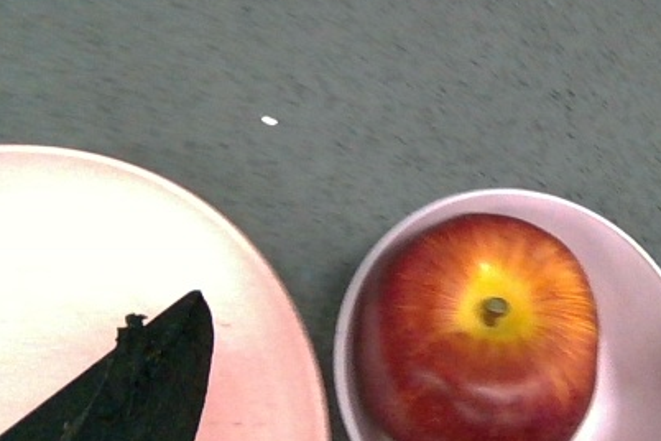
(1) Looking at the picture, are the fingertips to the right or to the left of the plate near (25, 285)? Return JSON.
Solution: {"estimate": "right"}
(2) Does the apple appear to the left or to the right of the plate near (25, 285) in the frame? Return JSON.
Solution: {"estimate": "right"}
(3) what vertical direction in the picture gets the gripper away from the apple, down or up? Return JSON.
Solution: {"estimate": "up"}
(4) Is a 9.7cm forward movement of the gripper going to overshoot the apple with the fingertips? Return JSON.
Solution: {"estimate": true}
